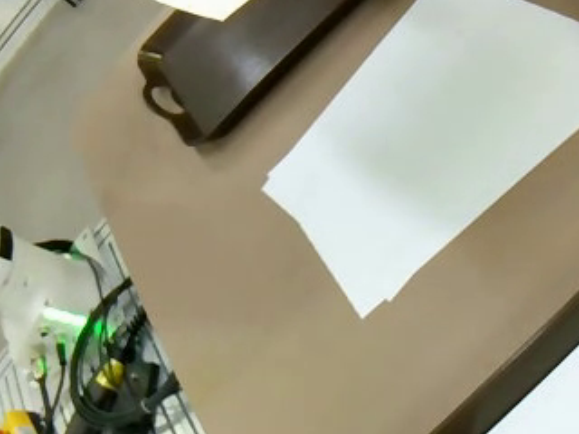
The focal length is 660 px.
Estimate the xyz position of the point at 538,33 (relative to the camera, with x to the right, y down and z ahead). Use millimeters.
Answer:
(216, -171, 543)

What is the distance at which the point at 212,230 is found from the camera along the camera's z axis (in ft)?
2.229

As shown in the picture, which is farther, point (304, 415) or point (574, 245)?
point (304, 415)

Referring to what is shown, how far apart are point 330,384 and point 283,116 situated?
0.302 metres

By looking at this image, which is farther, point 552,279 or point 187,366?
point 187,366

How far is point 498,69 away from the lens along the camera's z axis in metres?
0.550

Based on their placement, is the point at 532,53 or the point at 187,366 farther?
the point at 187,366

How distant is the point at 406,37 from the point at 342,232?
8.54 inches

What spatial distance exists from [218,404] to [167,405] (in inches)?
10.20

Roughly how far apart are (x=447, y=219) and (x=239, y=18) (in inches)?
17.83

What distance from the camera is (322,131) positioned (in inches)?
25.38

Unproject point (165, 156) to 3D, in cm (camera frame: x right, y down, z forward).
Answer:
(-15.3, -7.6, 79.5)

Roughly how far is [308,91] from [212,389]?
12.60 inches

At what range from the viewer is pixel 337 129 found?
635 mm

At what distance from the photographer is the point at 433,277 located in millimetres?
498

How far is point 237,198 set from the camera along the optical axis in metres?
0.678

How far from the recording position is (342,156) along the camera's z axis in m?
0.614

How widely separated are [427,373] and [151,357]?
19.87 inches

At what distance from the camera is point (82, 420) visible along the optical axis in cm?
86.5

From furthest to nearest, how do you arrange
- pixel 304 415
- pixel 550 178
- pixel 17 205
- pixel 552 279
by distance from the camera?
pixel 17 205 > pixel 304 415 > pixel 550 178 > pixel 552 279

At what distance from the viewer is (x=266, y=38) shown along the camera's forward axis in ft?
2.529

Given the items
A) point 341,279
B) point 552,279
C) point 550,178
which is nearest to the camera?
point 552,279

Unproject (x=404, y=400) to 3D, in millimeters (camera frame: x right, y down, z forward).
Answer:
(84, 136, 466)
